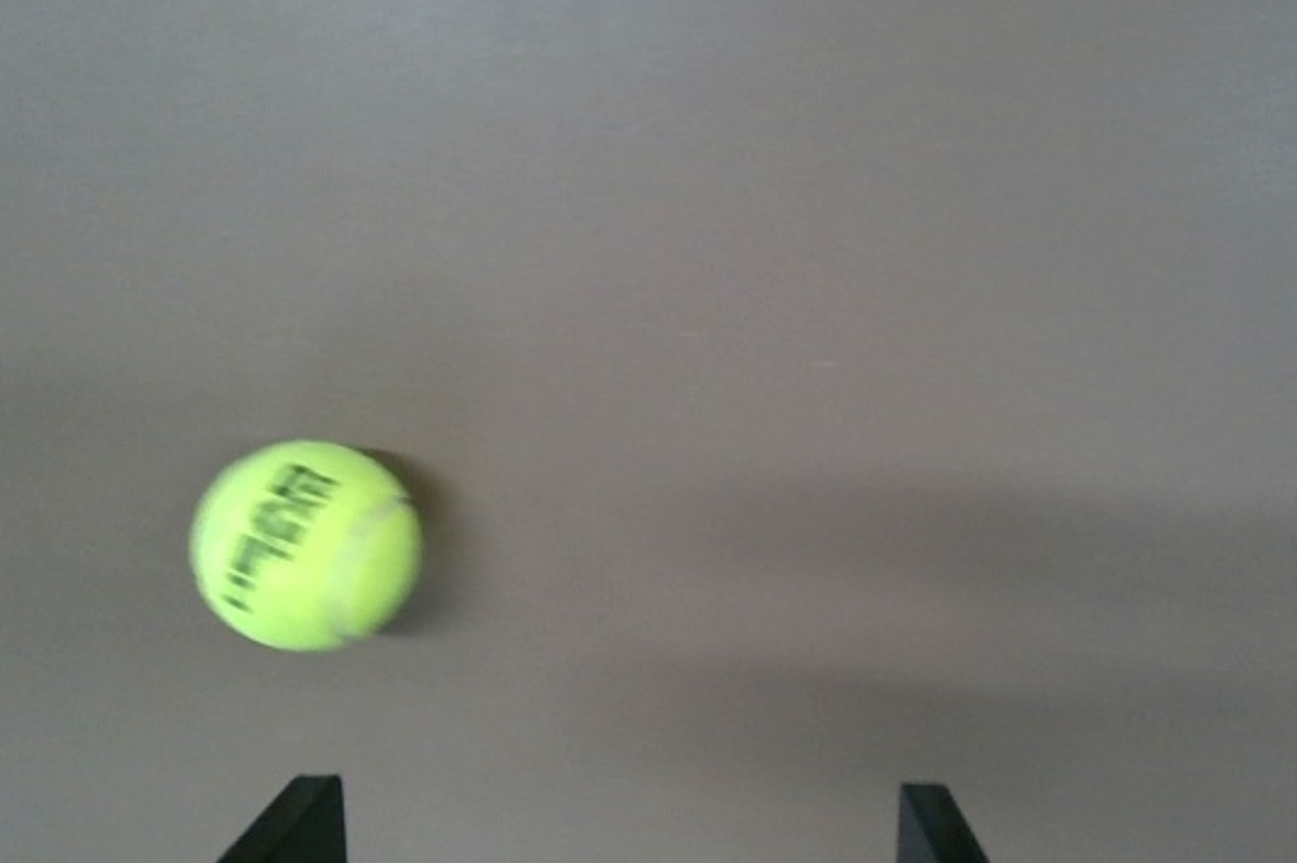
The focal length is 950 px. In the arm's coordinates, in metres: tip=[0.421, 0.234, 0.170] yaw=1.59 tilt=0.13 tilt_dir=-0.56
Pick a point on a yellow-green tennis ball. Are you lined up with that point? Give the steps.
Yellow-green tennis ball: at (308, 527)
Spot straight below the gripper: (689, 523)
Gap right in the picture ≈ -0.109 m
Gap up in the picture ≈ 0.015 m
Picture right, in the arm's axes = (cos(yaw), sin(yaw)) = (cos(1.59), sin(1.59)) = (-0.019, 1.000)
Picture up, in the arm's axes = (-sin(yaw), cos(yaw)) = (-1.000, -0.019)
Move = gap right × picture right + gap up × picture up = -0.109 × (-0.019, 1.000) + 0.015 × (-1.000, -0.019) = (-0.013, -0.109) m
Target = tip + move = (0.421, 0.234) + (-0.013, -0.109) = (0.408, 0.125) m
Length of the move = √((-0.013)² + (-0.109)²) = 0.110 m
Lined up (within 0.02 m)? 0.110 ≥ 0.02, so no
